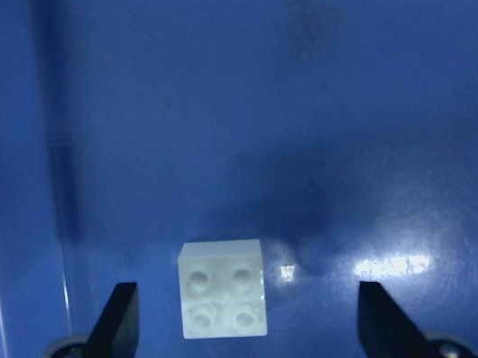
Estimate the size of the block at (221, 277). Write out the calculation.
Actual size ≈ 3.5 cm
Endpoints: (219, 241), (225, 336)
Size in pixels = √((225 - 219)² + (336 - 241)²) = 95 px
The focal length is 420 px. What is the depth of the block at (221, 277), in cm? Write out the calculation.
Depth = focal length × actual size / size in pixels = 420 × 3.5 / 95 = 15.5 cm
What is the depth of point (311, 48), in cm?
16.9
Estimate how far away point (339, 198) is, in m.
0.173
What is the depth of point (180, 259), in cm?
15.7
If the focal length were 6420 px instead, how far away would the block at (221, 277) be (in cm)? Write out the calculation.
Depth = focal length × actual size / size in pixels = 6420 × 3.5 / 95 = 236.5 cm
